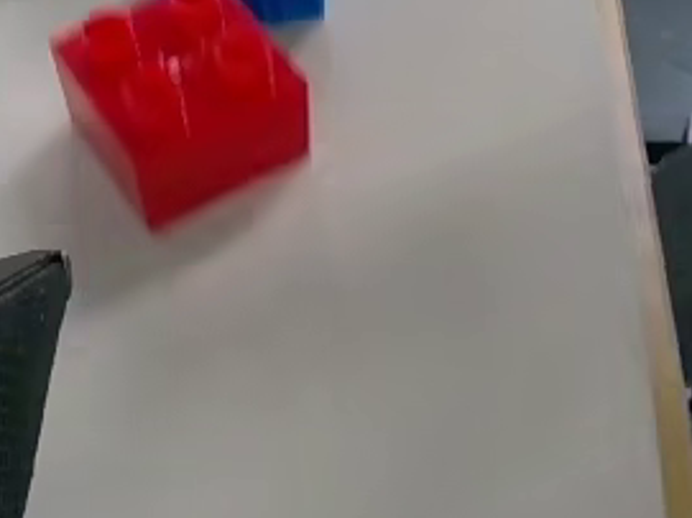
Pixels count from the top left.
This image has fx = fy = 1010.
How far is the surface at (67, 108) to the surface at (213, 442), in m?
0.07 m
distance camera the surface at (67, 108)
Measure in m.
0.19 m
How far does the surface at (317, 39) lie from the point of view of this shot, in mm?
201 mm
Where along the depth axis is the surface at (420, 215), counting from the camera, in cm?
18 cm
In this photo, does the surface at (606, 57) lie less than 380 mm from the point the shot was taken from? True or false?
true
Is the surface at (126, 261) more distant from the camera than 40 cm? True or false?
false
